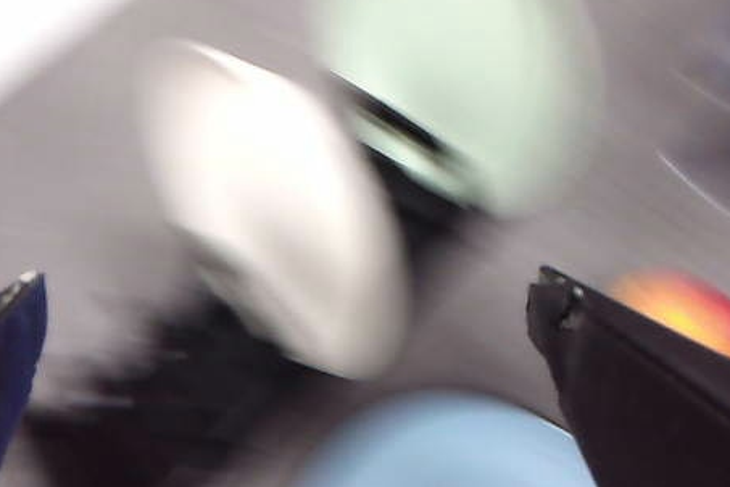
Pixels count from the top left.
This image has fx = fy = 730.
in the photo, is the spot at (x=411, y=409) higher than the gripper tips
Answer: no
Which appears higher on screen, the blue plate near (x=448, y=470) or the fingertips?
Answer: the fingertips
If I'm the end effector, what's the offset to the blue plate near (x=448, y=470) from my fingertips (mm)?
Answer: right by 90 millimetres, down by 247 millimetres, forward by 212 millimetres
